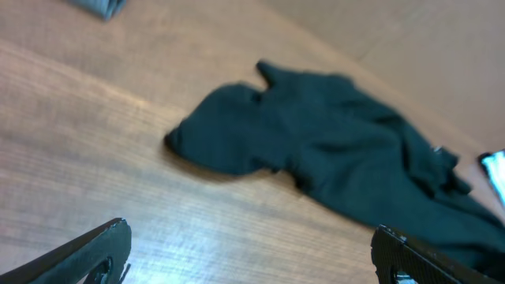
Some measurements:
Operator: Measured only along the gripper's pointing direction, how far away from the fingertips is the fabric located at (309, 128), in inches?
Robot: ~7.0in.
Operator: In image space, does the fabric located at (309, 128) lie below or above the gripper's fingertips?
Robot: Above.
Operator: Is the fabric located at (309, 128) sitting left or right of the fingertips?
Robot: Right.
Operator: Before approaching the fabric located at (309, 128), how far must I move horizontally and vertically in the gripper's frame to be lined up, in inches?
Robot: 2.3in right / 1.3in down.
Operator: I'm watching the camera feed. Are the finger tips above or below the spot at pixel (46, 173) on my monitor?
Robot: Below.
